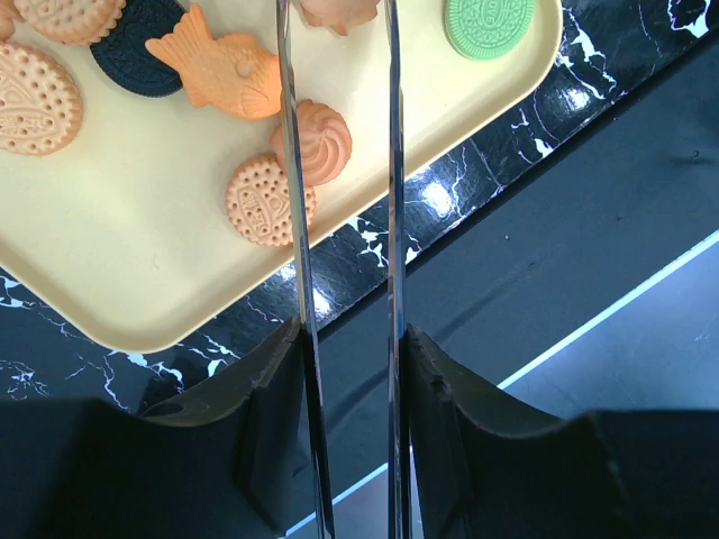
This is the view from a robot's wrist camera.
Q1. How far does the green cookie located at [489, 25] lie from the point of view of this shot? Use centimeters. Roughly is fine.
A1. ~22 centimeters

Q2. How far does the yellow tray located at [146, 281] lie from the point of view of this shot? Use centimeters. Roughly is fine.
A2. ~25 centimeters

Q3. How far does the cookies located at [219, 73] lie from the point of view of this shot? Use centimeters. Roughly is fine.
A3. ~19 centimeters

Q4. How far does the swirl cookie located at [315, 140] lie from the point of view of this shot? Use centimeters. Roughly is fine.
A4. ~21 centimeters

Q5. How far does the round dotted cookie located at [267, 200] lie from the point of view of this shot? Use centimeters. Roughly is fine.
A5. ~23 centimeters

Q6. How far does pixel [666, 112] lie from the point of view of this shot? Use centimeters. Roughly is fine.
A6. ~26 centimeters

